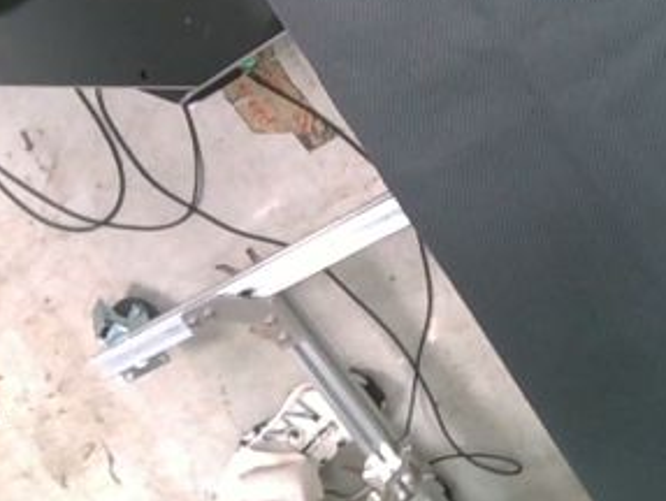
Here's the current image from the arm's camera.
Is the camera more than 1.1 meters away from the point at (237,362)? Yes or no? Answer: Yes
Is the point at (19,52) in front of the point at (186,414), as seen from the camera? Yes or no? Answer: Yes
Tell me which of the point at (616,202) and the point at (219,256) is more distant from the lens. Answer: The point at (219,256)
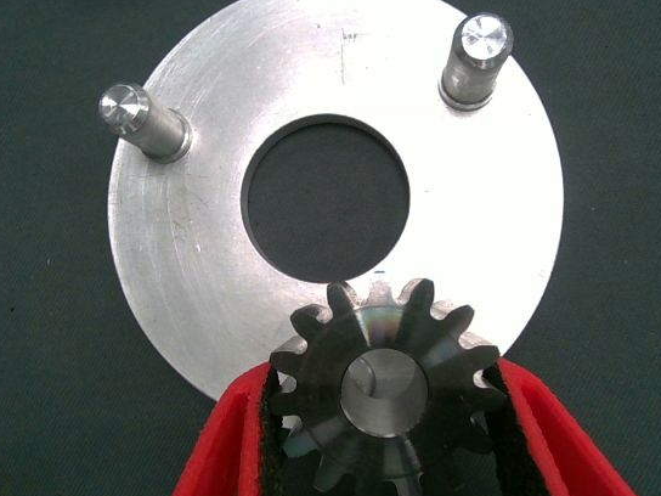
Is the camera more than 0.06 meters away from the point at (282,351)? Yes or no? Answer: Yes
Tell me which of the point at (6,416) and the point at (436,467) is more distant from the lens. Answer: The point at (6,416)
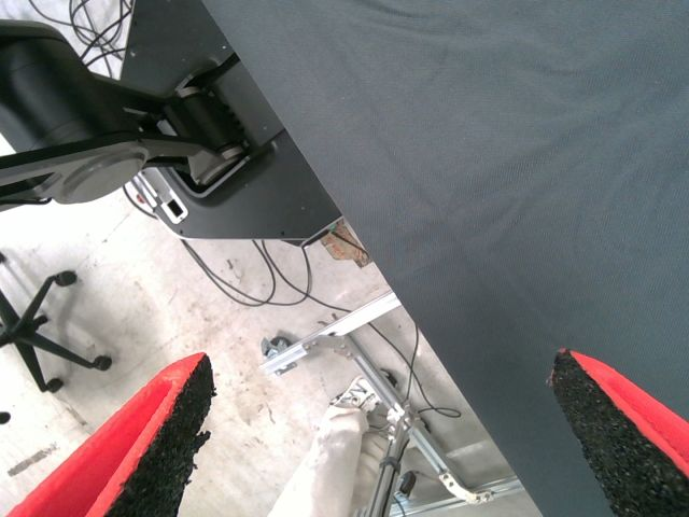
Is the camera more than 0.2 meters away from the point at (549,338)? Yes or no? Answer: Yes
Tell me which of the point at (52,93) and the point at (321,311) is more distant from the lens. Answer: The point at (321,311)
